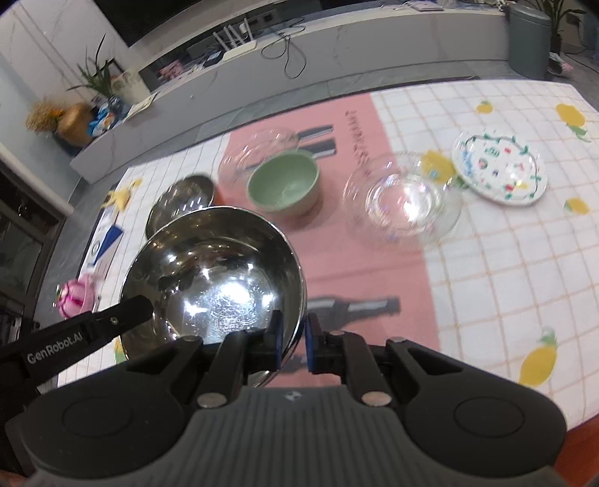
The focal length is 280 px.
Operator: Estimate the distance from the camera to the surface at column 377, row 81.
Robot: 1.169 m
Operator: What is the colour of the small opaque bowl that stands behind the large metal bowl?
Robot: The small opaque bowl is pale green.
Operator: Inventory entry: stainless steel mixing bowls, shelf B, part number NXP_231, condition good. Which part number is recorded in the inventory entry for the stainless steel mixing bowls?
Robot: The recorded part number is NXP_231.
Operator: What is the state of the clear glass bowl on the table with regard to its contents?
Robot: It is empty.
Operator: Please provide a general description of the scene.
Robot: A black gripper extends over a table on which several bowls and plates are arranged. The table is covered with a cloth decorated with lemons and a grid pattern, and a pink section runs across it. Behind the table are a long ledge, some potted plants and assorted household items.
